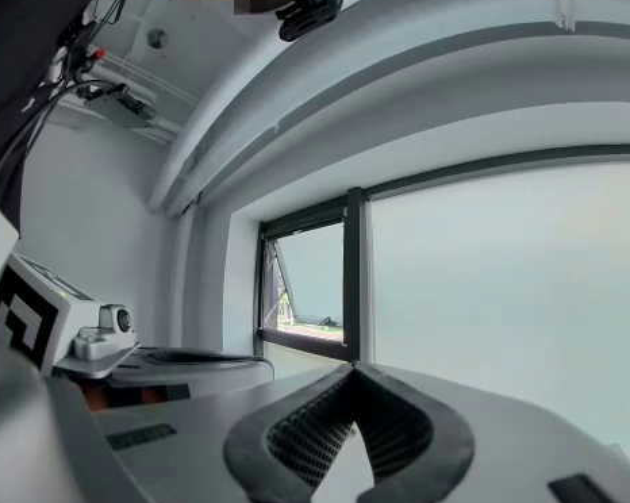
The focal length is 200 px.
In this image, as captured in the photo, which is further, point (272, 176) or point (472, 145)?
point (272, 176)

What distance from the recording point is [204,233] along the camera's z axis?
186.0cm

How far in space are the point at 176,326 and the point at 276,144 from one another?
168.6cm

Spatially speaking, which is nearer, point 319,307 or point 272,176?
point 272,176

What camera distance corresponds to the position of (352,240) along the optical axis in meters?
1.033

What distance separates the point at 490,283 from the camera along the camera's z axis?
630 mm

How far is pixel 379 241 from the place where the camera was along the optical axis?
101.7cm

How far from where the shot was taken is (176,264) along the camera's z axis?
172.7 centimetres

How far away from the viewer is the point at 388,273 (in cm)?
95.2

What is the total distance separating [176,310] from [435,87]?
2281 millimetres

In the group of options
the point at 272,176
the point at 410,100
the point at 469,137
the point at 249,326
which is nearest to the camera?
the point at 469,137

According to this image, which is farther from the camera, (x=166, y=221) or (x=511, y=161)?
(x=166, y=221)

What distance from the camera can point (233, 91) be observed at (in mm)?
703

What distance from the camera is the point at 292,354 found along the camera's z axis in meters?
1.306

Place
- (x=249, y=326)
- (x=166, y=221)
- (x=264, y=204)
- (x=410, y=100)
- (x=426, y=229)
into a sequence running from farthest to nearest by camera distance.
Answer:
(x=166, y=221), (x=249, y=326), (x=264, y=204), (x=426, y=229), (x=410, y=100)

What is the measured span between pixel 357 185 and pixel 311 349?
94.5 cm

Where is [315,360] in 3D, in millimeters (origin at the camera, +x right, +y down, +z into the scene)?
(-13, 664, 1166)

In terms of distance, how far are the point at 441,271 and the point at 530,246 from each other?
15.45 inches

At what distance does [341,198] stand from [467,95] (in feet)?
2.574

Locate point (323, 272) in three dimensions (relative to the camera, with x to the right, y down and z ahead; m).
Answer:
(0.057, 0.140, 1.364)

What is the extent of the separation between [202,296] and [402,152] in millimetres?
1830

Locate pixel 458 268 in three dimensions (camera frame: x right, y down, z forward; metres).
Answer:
(0.603, 0.067, 0.728)

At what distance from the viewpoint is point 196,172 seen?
128.0 cm
